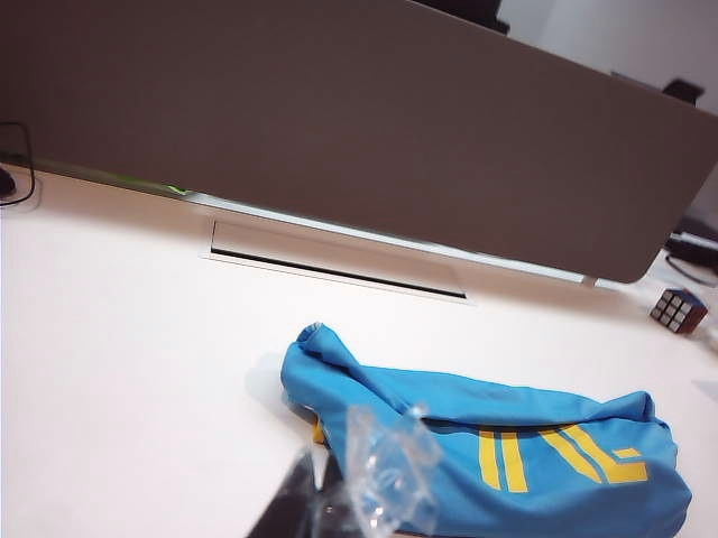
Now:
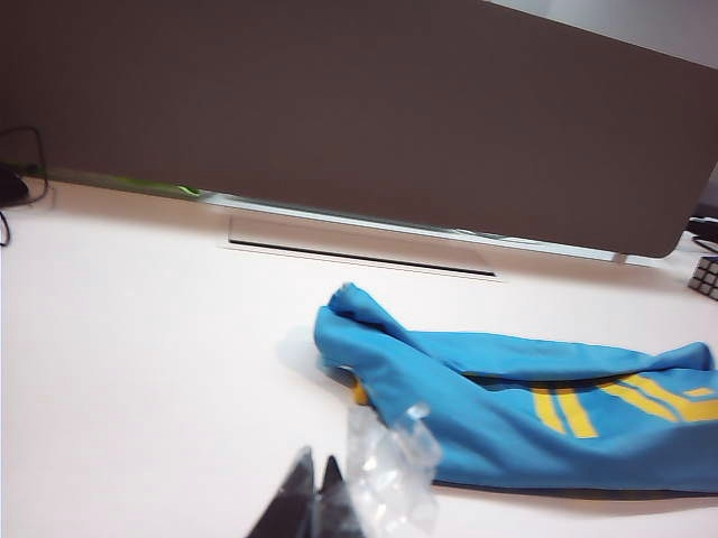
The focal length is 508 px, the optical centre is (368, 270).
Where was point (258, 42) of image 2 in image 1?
[254, 54]
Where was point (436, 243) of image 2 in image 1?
[415, 257]
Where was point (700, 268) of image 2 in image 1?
[663, 299]
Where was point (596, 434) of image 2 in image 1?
[526, 489]
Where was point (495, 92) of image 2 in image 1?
[484, 120]
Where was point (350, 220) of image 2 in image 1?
[334, 226]
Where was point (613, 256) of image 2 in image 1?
[583, 278]
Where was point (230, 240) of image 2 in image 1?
[212, 249]
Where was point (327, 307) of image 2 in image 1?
[296, 344]
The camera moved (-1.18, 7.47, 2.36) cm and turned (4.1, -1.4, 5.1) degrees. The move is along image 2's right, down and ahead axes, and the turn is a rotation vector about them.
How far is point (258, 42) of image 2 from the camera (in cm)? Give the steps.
Same point in image 1: (254, 54)
Lens distortion: small
Without the rotation = (254, 54) rotated by (-4.1, 1.4, -5.1) degrees = (253, 107)
Disparity in y = 107 - 42 = 65 px
Pixels from centre = 107 - 270 = -163 px
Depth = (focal length * move down - pixels from centre * move ahead) / disparity = (508 * 7.47 - (-163) * 2.36) / 65 = (3794.76 - (-384.68)) / 65 = 4179.44 / 65 = 64.3 cm
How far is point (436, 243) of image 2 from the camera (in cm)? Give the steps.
Same point in image 1: (415, 257)
Lens distortion: small
Without the rotation = (415, 257) rotated by (-4.1, 1.4, -5.1) degrees = (428, 289)
Disparity in y = 289 - 243 = 46 px
Pixels from centre = 289 - 270 = 19 px
Depth = (focal length * move down - pixels from centre * move ahead) / disparity = (508 * 7.47 - 19 * 2.36) / 46 = (3794.76 - 44.84) / 46 = 3749.92 / 46 = 81.5 cm
